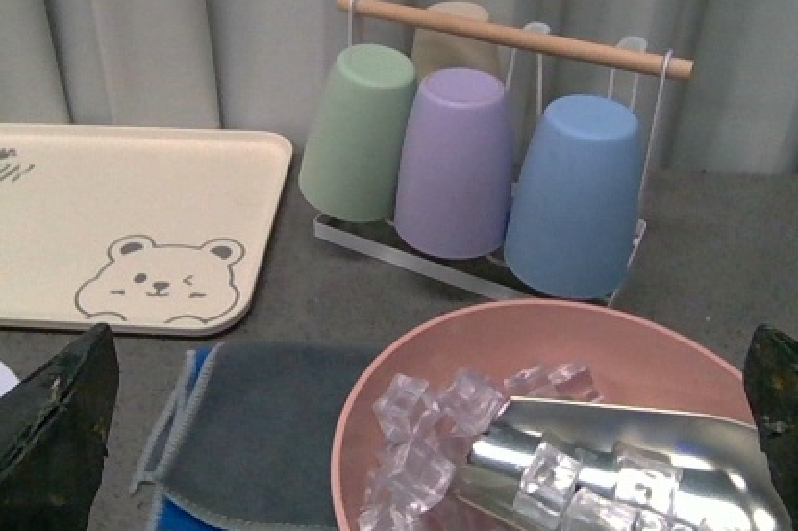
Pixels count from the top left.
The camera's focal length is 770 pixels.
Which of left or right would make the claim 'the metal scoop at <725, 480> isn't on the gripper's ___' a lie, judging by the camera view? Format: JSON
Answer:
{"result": "right"}
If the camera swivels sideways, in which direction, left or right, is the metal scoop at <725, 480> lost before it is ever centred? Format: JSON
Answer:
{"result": "left"}
